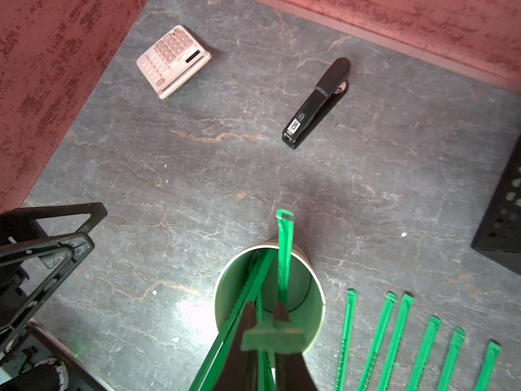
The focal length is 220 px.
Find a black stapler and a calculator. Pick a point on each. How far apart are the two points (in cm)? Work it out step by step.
Black stapler: pixel (331, 88), depth ≈ 34.5 cm
Calculator: pixel (168, 64), depth ≈ 42.5 cm
Offset across the image ≈ 30.3 cm
Depth offset = 42.5 − 34.5 = 8.0 cm
Total distance = √(offset across the image² + depth offset²) = √(30.3² + 8.0²) = 31.3 cm
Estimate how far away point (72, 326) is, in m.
0.39
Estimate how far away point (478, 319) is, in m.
0.32
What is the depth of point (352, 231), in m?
0.36
